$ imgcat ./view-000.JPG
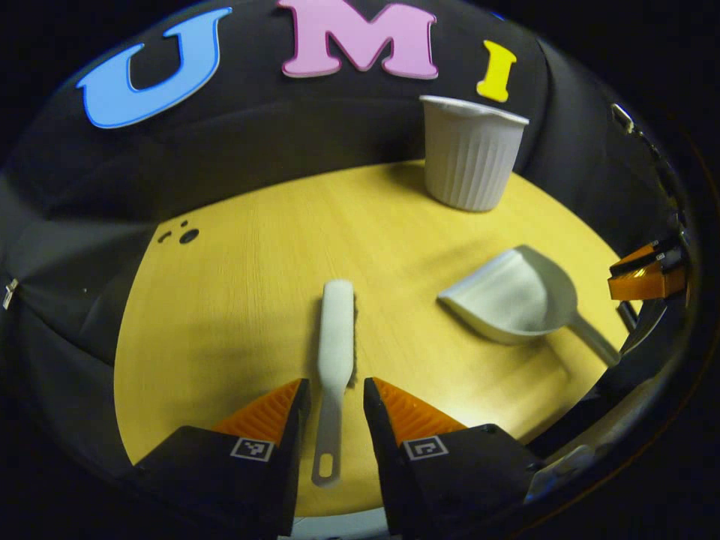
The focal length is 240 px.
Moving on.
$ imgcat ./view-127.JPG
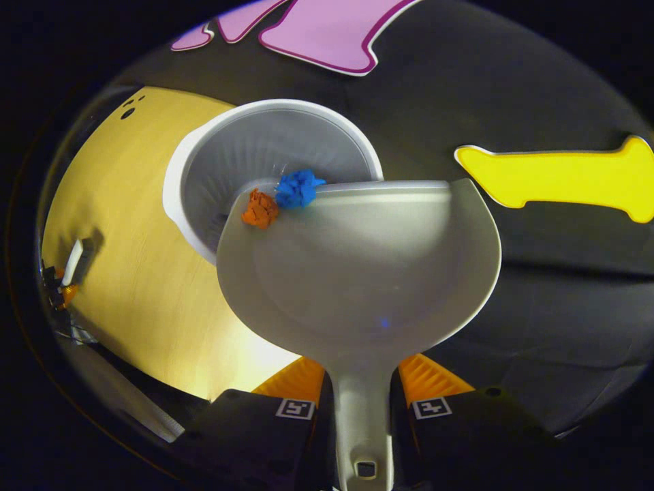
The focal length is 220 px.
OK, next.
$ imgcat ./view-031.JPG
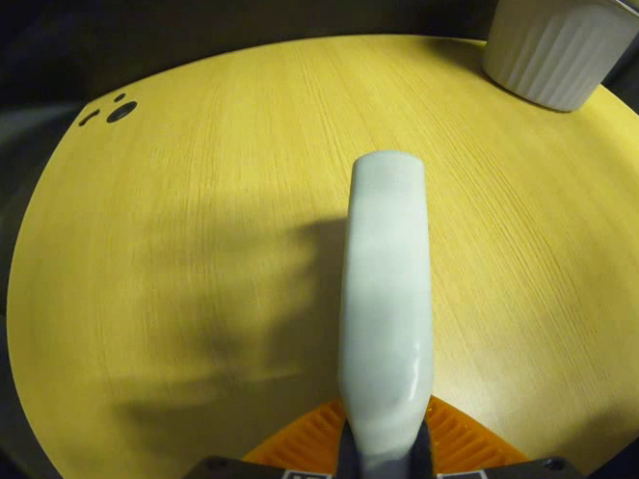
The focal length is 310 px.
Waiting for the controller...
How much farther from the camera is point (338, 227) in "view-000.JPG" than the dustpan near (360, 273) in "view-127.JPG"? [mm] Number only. 249
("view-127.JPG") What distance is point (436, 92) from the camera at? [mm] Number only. 156
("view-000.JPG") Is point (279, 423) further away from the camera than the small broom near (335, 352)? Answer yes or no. No
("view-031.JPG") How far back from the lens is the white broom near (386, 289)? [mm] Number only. 110
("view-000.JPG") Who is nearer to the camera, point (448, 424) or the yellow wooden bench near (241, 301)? point (448, 424)
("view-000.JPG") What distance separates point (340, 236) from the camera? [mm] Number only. 407
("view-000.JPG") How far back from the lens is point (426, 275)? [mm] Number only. 349
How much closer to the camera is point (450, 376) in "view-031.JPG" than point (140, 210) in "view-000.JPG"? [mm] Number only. 203
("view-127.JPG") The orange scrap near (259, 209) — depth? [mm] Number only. 192
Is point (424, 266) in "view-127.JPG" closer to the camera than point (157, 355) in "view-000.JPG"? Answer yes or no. Yes
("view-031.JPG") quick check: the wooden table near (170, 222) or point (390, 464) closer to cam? point (390, 464)
